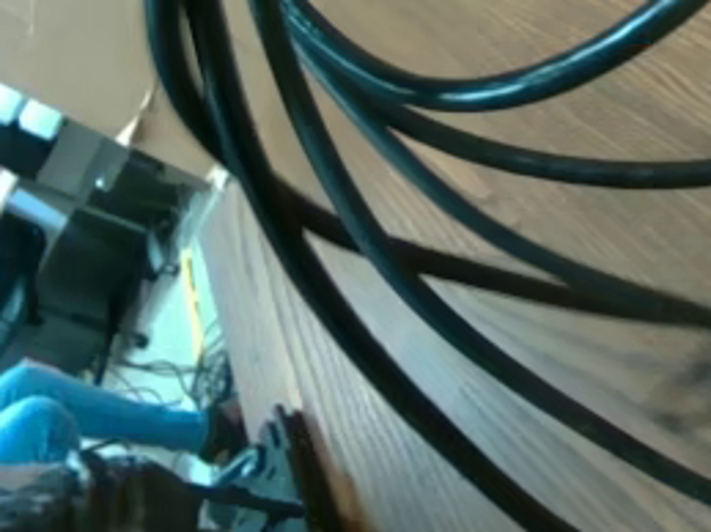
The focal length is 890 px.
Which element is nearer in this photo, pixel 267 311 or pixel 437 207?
pixel 437 207

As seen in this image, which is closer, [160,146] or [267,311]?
[267,311]

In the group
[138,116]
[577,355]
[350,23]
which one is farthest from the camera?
[138,116]

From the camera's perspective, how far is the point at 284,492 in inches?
21.45

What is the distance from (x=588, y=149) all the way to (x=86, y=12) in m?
0.57

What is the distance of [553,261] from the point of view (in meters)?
0.45

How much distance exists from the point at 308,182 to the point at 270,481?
0.27 m

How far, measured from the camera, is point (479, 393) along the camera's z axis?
18.27 inches

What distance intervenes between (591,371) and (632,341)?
1.02 inches

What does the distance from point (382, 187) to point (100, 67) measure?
1.248 feet

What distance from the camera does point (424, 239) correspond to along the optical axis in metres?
0.57

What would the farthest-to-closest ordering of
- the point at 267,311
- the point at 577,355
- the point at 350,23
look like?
the point at 350,23 → the point at 267,311 → the point at 577,355

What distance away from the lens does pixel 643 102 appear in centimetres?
43.0

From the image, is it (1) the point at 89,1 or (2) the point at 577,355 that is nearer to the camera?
(2) the point at 577,355

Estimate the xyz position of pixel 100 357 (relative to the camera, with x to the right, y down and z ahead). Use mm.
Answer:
(-1028, 365, 3873)

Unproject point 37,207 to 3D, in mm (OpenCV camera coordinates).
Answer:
(-1255, -247, 3737)

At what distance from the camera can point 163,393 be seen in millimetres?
3497

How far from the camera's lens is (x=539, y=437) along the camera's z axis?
0.41m

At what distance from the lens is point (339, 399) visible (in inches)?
23.17

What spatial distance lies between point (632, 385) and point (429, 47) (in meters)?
0.37

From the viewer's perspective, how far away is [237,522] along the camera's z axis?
21.76 inches

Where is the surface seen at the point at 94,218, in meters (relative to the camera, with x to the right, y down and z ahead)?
(-1.021, -0.202, 3.701)

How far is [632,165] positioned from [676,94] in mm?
45
